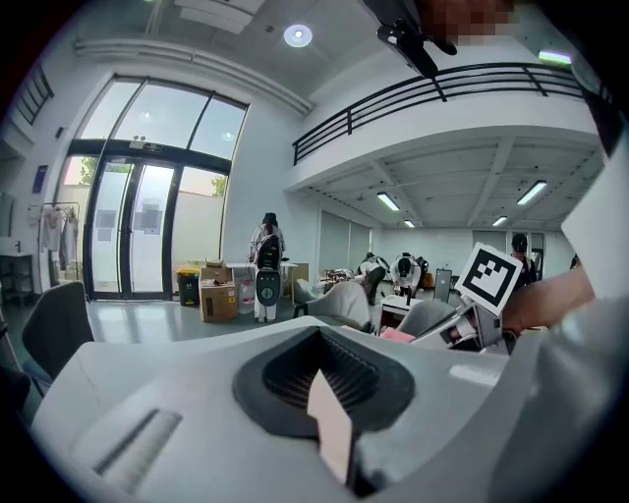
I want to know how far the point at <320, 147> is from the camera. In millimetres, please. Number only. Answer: 2500
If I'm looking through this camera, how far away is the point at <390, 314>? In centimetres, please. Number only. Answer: 153.0
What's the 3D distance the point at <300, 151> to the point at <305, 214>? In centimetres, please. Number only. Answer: 143.5
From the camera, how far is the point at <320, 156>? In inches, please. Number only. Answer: 87.8
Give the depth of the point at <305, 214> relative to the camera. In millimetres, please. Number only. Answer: 3412
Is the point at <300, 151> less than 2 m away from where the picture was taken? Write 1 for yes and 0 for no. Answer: 0
